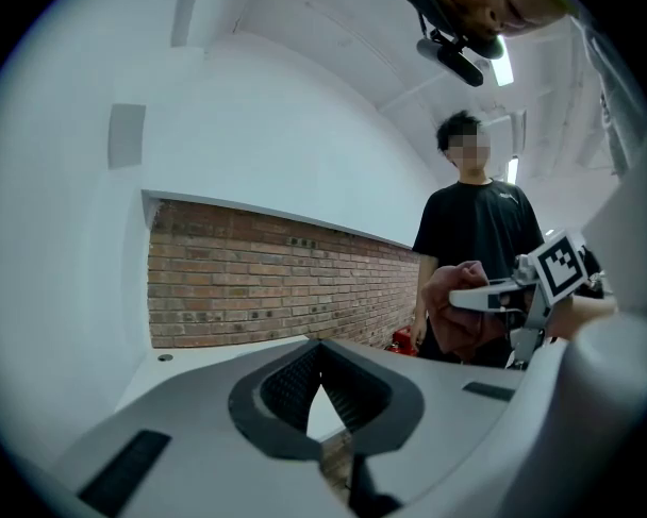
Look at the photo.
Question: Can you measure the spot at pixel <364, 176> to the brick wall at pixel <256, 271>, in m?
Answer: About 1.093 m.

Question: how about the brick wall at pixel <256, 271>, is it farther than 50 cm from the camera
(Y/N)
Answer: Y

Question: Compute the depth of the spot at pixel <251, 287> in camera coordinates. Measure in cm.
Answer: It's about 78.8 cm away.

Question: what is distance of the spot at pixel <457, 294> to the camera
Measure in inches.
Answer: Estimated at 7.5 in.

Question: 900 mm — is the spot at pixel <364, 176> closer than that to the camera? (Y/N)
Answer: N

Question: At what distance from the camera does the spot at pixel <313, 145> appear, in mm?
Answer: It's roughly 921 mm from the lens.

